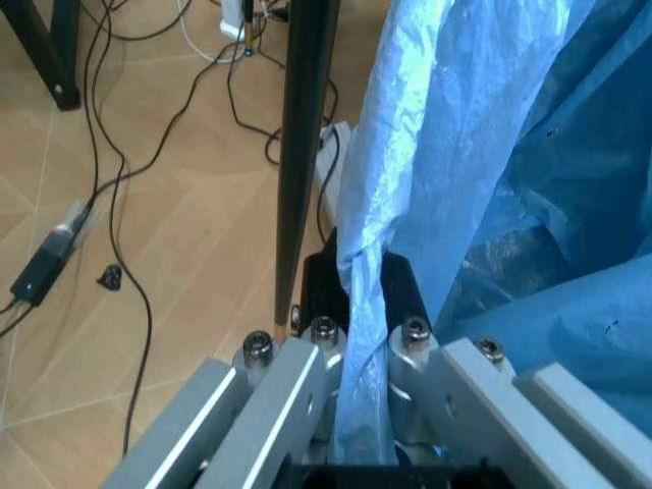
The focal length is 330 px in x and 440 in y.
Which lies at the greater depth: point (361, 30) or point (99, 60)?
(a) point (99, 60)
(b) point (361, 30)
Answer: (b)
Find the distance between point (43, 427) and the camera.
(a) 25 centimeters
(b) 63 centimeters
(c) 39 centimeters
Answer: (b)
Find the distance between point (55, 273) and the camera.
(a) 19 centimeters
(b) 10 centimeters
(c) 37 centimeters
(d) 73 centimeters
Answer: (d)
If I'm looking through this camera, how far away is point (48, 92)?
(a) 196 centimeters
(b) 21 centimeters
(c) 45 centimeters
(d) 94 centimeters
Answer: (d)
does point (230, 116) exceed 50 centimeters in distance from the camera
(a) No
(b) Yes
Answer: (b)
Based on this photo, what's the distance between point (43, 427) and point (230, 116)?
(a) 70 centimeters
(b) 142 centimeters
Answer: (a)
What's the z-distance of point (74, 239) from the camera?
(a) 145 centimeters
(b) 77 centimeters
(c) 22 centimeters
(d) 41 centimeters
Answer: (b)
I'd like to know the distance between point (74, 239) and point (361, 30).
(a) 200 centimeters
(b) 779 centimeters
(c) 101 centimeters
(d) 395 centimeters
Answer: (c)
